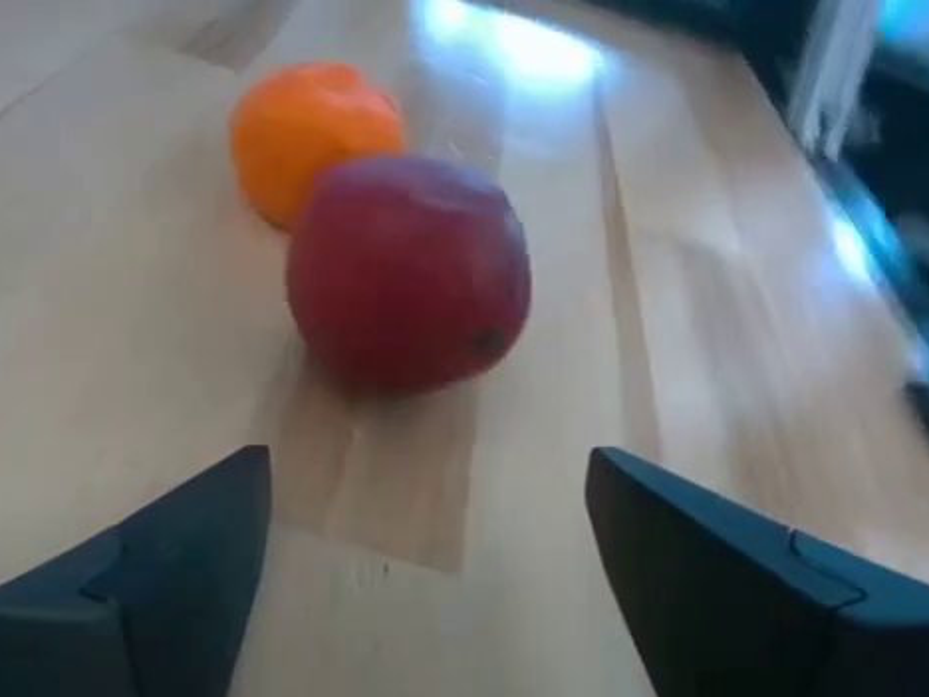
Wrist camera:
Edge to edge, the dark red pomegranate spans four centimetres.
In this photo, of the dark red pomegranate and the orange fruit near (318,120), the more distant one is the orange fruit.
